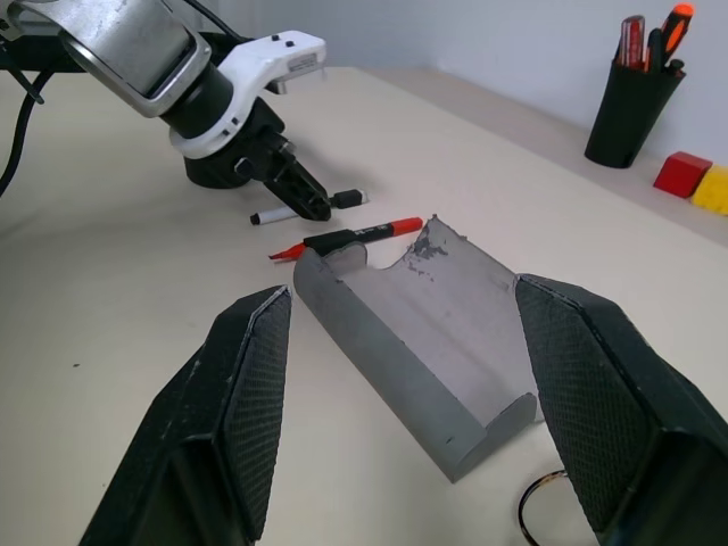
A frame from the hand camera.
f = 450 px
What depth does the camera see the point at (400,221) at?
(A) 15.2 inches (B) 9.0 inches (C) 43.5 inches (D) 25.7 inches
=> (A)
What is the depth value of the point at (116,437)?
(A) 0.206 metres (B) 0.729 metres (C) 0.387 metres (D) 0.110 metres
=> (A)
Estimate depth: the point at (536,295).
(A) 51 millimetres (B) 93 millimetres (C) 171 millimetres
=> (B)
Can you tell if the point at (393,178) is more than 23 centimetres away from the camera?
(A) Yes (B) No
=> (A)
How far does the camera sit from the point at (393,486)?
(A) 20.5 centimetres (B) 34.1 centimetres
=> (A)
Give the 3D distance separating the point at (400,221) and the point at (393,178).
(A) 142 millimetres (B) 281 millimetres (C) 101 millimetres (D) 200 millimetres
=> (C)
